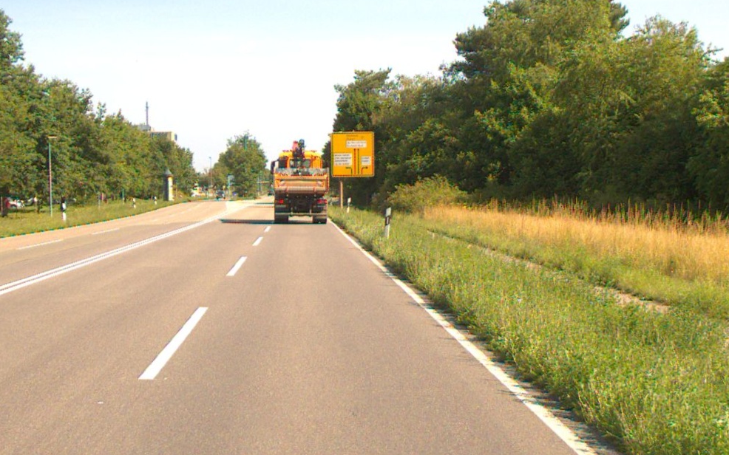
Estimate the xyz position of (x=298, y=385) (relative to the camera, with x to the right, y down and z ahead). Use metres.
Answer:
(-0.52, 1.19, 9.45)

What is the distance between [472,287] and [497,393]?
489cm

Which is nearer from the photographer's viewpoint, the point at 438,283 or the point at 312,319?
the point at 312,319

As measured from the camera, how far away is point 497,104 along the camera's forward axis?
74.5 m

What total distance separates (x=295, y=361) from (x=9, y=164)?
213 feet

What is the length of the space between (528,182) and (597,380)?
58130 millimetres

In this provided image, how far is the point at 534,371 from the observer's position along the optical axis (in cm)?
1004

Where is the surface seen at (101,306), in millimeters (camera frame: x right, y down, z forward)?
(-3361, 971, 15217)

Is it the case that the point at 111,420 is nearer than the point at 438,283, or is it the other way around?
the point at 111,420

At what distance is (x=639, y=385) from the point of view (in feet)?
25.9

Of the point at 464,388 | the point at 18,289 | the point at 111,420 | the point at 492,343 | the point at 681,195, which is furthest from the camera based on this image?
the point at 681,195

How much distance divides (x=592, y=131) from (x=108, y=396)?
5433 centimetres

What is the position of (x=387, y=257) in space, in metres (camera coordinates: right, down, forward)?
(0.49, 0.62, 26.04)

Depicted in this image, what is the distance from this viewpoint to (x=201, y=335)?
40.9 feet

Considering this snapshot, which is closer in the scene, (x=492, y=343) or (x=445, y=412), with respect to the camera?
(x=445, y=412)

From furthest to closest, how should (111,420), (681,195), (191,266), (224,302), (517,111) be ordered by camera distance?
(517,111) → (681,195) → (191,266) → (224,302) → (111,420)

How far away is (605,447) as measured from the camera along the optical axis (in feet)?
24.4

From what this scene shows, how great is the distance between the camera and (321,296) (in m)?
17.2

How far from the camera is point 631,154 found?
57.7 meters

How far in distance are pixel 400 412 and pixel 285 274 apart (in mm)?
13280

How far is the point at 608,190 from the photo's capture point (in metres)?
58.2

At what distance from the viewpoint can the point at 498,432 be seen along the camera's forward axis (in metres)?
7.72

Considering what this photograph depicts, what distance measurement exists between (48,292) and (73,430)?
1020cm
